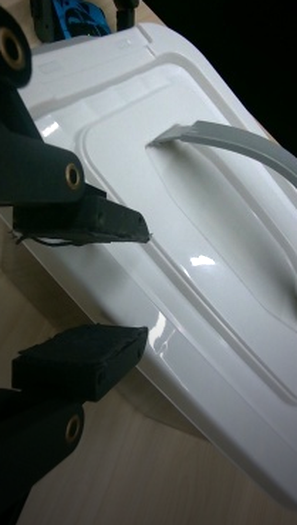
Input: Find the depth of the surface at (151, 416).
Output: The surface at (151, 416) has a depth from the camera of 240 millimeters.
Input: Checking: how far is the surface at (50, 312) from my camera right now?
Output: The camera sees the surface at (50, 312) at a depth of 229 millimeters.
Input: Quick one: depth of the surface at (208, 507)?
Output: In this image, the depth of the surface at (208, 507) is roughly 250 millimeters.
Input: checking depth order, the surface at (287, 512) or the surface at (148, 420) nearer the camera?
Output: The nearer to the camera, of the surface at (287, 512) and the surface at (148, 420), is the surface at (148, 420).
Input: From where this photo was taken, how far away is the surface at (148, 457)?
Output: The surface at (148, 457) appears at a camera distance of 236 millimeters.
